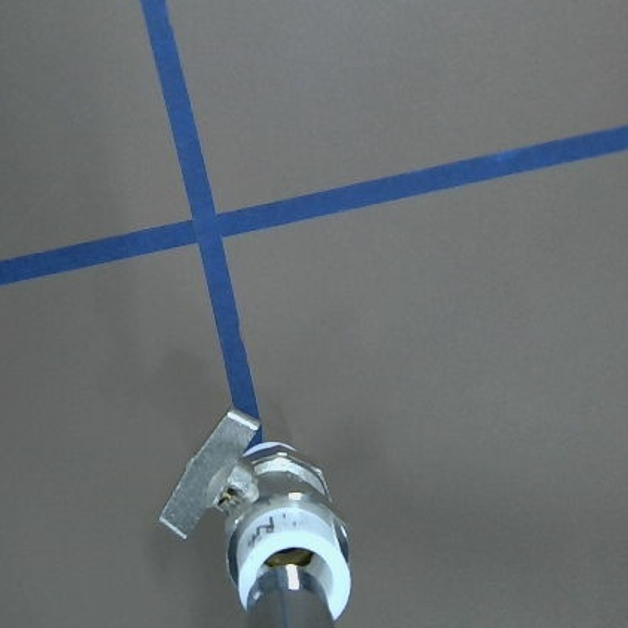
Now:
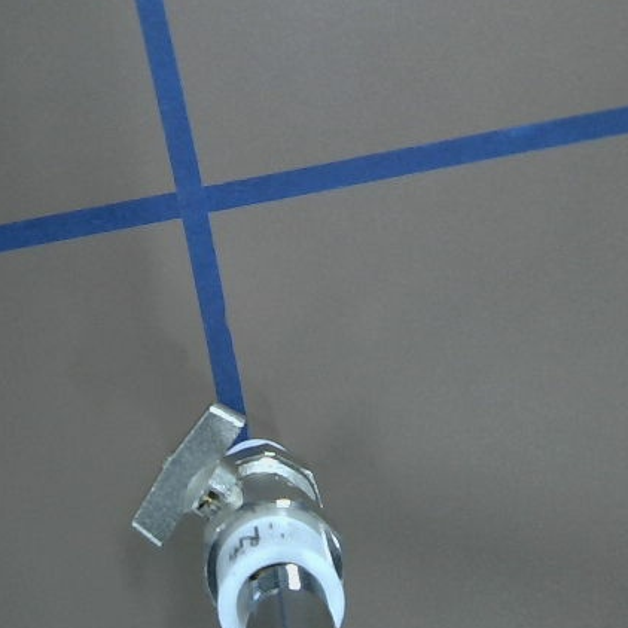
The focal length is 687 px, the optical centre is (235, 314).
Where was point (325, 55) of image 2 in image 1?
[324, 93]
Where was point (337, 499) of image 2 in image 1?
[345, 493]
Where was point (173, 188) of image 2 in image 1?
[189, 216]
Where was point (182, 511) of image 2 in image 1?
[204, 506]
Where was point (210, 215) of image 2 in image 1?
[224, 239]
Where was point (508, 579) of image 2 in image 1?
[505, 567]
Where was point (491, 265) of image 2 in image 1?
[482, 279]
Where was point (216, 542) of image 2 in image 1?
[235, 532]
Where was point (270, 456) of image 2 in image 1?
[282, 456]
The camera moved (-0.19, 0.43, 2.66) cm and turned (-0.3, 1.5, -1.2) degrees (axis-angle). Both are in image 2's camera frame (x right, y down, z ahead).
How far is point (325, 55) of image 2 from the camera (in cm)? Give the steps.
In image 1: (324, 93)
Lens distortion: small
Without the rotation = (324, 93) rotated by (0.3, -1.5, 1.2) degrees = (311, 91)
Parallax in y = 91 - 55 = 36 px
Pixels from centre = 91 - 314 = -223 px
Depth = (focal length * move down - pixels from centre * move ahead) / parallax = (687 * 0.43 - (-223) * 2.66) / 36 = (295.41 - (-593.18)) / 36 = 888.59 / 36 = 24.7 cm
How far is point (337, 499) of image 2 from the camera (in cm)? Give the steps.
In image 1: (345, 493)
Lens distortion: small
Without the rotation = (345, 493) rotated by (0.3, -1.5, 1.2) degrees = (323, 491)
Parallax in x = 323 - 337 = -14 px
Pixels from centre = 323 - 235 = 88 px
Depth = (focal length * move right - pixels from centre * move ahead) / parallax = (687 * (-0.19) - 88 * 2.66) / (-14) = (-130.53 - 234.08) / (-14) = -364.61 / (-14) = 26.0 cm
